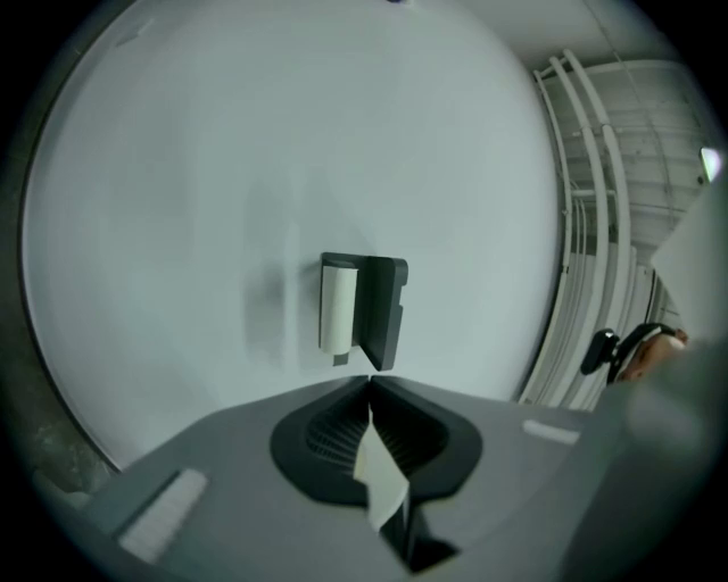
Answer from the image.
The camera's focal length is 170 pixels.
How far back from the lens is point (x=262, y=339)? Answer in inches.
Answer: 9.3
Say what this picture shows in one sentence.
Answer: It shows a gripper's view of a dark angular object with a whitish piece attached, set on a broad pale surface.
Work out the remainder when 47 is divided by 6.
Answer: The remainder is 5.
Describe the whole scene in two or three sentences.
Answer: A fisheye view looks past a grey gripper with dark ribbed fingers toward a smooth, pale surface. A dark angular object with a whitish rounded piece along one side rests on that surface. White pipes or rails run along a pale wall on the right, where part of a person's hand or arm also seems to be visible.
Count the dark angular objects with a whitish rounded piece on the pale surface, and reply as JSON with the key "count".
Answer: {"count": 1}
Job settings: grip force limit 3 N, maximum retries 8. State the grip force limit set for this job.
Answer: The grip force limit is 3 N.
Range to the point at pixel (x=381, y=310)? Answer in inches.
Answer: 9.2
